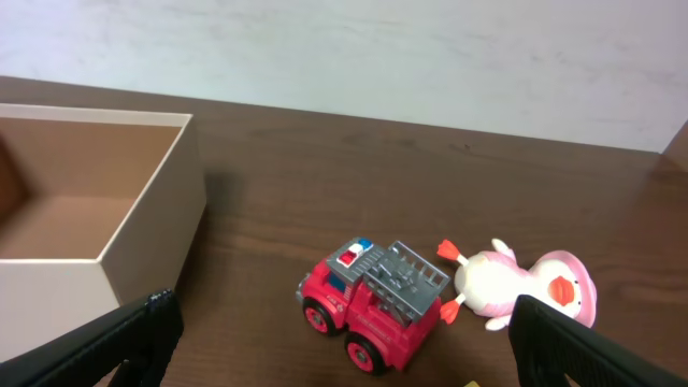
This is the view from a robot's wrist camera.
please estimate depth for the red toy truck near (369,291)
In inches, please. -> Somewhere near 8.8 in.
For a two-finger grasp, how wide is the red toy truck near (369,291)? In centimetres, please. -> Around 8.3 cm, I'd say.
